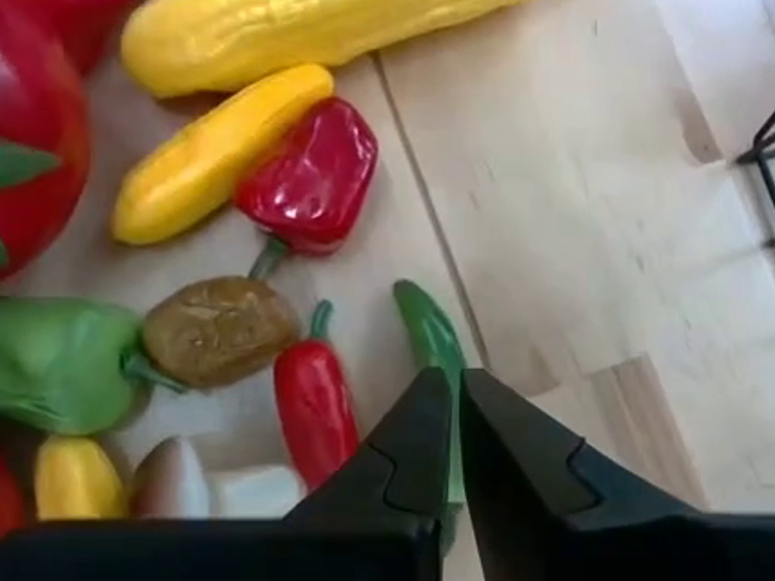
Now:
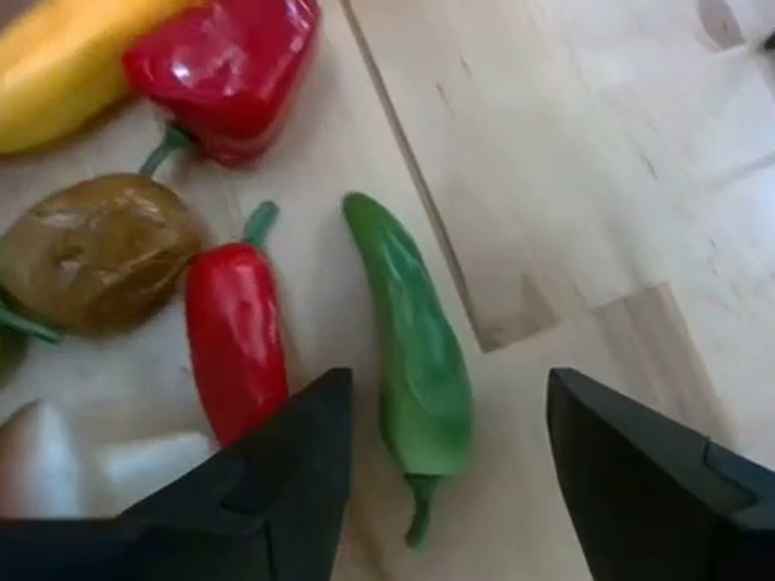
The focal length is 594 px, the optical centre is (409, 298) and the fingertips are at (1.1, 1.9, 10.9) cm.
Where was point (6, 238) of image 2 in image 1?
[151, 317]
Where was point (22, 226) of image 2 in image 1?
[164, 309]
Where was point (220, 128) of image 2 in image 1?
[306, 238]
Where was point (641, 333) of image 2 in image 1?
[626, 395]
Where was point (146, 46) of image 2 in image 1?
[254, 179]
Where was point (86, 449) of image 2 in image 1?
[207, 473]
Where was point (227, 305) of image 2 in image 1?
[309, 389]
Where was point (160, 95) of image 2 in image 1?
[264, 219]
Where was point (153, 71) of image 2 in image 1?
[262, 204]
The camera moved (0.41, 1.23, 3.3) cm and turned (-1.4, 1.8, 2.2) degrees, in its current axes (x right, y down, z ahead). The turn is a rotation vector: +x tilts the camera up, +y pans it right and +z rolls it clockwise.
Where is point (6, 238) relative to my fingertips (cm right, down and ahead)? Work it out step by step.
Same point in image 1: (151, 317)
Lens distortion: small
Corrected for the turn = (151, 317) rotated by (1.4, -1.8, -2.2) degrees = (129, 313)
Parallax in x = 129 − 6 = 123 px
Pixels from centre = 129 − 409 = -280 px
Depth = (focal length × move right − pixels from centre × move ahead) / parallax = (594 × 0.41 − (-280) × 3.3) / 123 = (243.54 − (-924)) / 123 = 1167.54 / 123 = 9.5 cm
Right of the camera = (x − centre x) × depth / focal length = (6 − 409) × 9.5 / 594 = -6.4 cm
Down from the camera = (y − centre y) × depth / focal length = (238 − 298) × 9.5 / 594 = -1.0 cm
Offset = (right, down, depth) − fingertips = (-6.4, -1.0, 9.5) − (1.1, 1.9, 10.9) = (-7.5, -2.9, -1.4) cm
Between the fingers? no
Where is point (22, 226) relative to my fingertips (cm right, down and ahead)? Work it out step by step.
Same point in image 1: (164, 309)
Lens distortion: small
Corrected for the turn = (164, 309) rotated by (1.4, -1.8, -2.2) degrees = (142, 304)
Parallax in x = 142 − 22 = 120 px
Pixels from centre = 142 − 409 = -267 px
Depth = (focal length × move right − pixels from centre × move ahead) / parallax = (594 × 0.41 − (-267) × 3.3) / 120 = (243.54 − (-881.1)) / 120 = 1124.64 / 120 = 9.4 cm
Right of the camera = (x − centre x) × depth / focal length = (22 − 409) × 9.4 / 594 = -6.1 cm
Down from the camera = (y − centre y) × depth / focal length = (226 − 298) × 9.4 / 594 = -1.1 cm
Offset = (right, down, depth) − fingertips = (-6.1, -1.1, 9.4) − (1.1, 1.9, 10.9) = (-7.2, -3.0, -1.5) cm
Between the fingers? no
